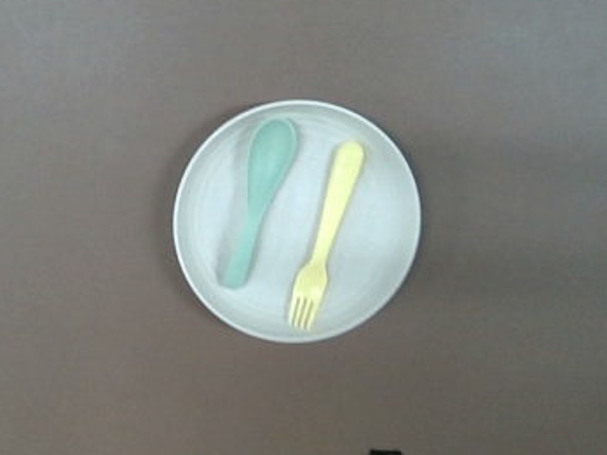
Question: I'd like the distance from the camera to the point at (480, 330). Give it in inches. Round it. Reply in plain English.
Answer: The camera sees the point at (480, 330) at a depth of 24 inches.

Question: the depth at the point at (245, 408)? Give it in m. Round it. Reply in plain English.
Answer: In this image, the depth of the point at (245, 408) is roughly 0.60 meters.

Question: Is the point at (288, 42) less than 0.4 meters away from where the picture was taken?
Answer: No.

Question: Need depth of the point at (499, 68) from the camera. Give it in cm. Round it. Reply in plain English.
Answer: Seen from the camera, the point at (499, 68) lies at a depth of 57 centimeters.

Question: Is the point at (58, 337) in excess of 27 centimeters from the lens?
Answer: Yes.

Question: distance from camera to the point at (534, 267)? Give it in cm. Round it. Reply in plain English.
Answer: The point at (534, 267) is at a depth of 61 centimeters.

